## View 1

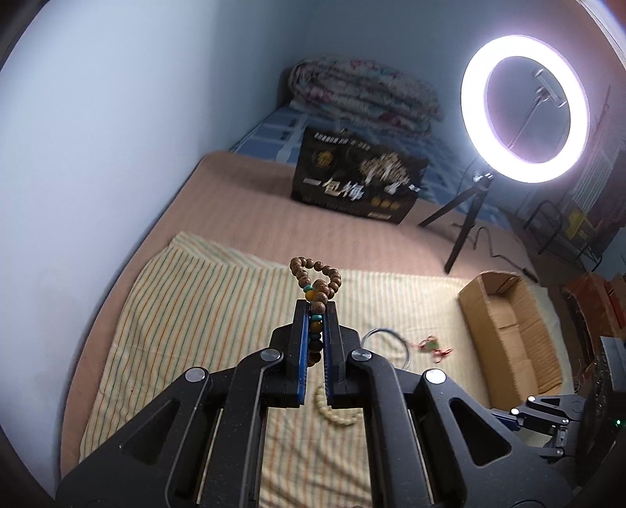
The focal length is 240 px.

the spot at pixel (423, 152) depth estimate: 37.9 inches.
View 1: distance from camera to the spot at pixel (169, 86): 10.5 inches.
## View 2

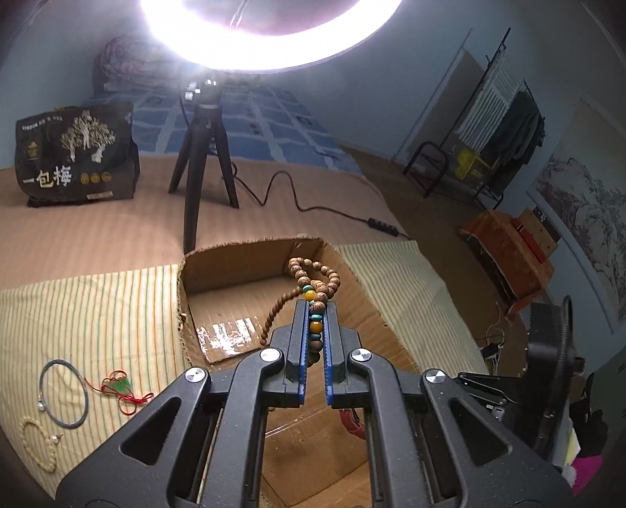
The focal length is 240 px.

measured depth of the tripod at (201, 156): 9.1 inches.
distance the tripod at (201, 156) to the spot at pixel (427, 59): 76.7 inches.
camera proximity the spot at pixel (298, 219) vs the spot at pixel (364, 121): The spot at pixel (298, 219).
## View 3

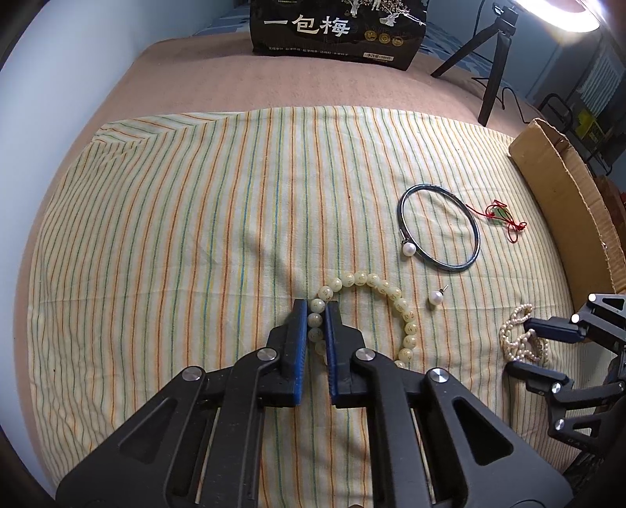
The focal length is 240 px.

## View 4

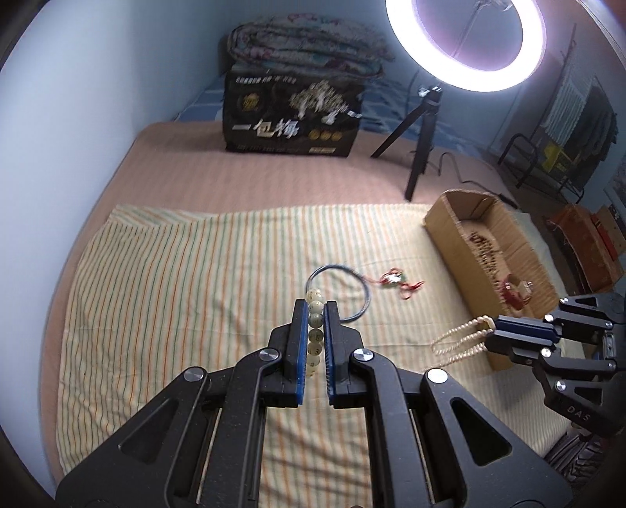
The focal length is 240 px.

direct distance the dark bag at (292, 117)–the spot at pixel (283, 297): 11.5 inches.
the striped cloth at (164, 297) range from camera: 8.4 inches.
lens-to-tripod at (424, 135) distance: 13.3 inches.
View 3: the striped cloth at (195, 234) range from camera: 5.1 inches.
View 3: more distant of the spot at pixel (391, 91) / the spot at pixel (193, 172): The spot at pixel (391, 91).
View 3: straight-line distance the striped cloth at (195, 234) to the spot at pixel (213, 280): 1.2 inches.
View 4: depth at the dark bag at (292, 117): 14.2 inches.
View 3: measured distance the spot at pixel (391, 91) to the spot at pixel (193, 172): 9.1 inches.
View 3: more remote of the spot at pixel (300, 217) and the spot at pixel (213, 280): The spot at pixel (300, 217).
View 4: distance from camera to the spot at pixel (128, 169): 12.7 inches.
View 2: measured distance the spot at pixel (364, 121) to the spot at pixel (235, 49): 68.0 inches.
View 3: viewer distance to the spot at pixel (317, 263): 5.2 inches.
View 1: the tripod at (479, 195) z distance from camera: 14.1 inches.
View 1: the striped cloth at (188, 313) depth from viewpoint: 10.0 inches.
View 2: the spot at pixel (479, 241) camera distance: 52.9 inches.
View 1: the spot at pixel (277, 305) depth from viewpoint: 11.5 inches.
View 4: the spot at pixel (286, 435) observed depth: 6.4 inches.
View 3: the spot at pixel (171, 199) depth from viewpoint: 5.3 inches.
